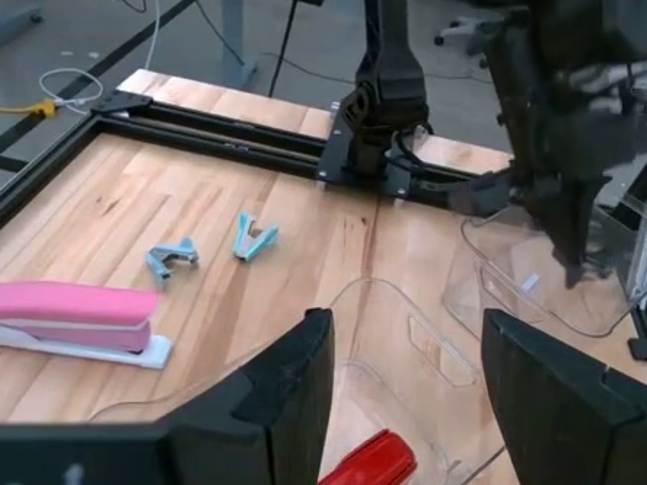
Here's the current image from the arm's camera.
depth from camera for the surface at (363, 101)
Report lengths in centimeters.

55.8 cm.

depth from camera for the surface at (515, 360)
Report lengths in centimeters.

8.3 cm.

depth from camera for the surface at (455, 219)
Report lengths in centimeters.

63.3 cm.

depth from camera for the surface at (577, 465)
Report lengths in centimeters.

6.3 cm.

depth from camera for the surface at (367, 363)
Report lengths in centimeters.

46.0 cm.

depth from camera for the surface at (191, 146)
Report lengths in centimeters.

66.2 cm.

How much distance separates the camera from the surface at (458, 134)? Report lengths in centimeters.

That's 246.8 cm.

